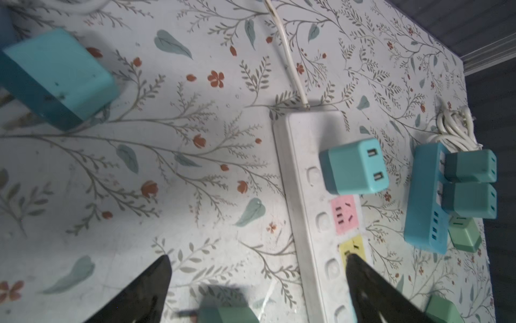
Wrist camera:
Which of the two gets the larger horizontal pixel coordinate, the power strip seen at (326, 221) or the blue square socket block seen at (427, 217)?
the blue square socket block

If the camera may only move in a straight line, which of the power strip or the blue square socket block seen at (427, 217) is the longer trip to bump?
the blue square socket block

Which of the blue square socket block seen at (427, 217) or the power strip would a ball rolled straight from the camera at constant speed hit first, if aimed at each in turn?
the power strip

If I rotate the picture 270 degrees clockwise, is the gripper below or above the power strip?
below

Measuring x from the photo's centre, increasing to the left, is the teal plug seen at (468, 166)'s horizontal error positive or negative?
negative

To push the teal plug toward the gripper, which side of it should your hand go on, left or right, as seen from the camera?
right

